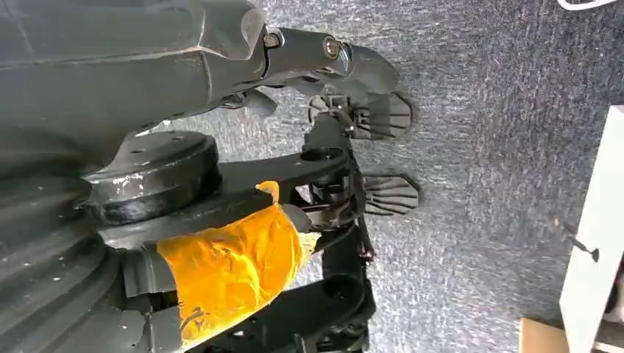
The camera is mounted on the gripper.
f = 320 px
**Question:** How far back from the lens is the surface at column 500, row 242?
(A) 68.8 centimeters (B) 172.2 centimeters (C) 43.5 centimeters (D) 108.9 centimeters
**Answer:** (A) 68.8 centimeters

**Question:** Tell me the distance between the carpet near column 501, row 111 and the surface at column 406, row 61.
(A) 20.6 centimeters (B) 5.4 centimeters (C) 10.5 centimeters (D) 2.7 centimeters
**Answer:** (A) 20.6 centimeters

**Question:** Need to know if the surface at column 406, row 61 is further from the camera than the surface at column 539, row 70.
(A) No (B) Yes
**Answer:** (B) Yes

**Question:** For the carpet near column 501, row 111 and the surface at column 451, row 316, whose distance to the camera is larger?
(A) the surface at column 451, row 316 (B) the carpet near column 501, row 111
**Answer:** (A) the surface at column 451, row 316

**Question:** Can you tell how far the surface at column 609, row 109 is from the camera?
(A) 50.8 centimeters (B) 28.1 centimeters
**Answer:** (A) 50.8 centimeters

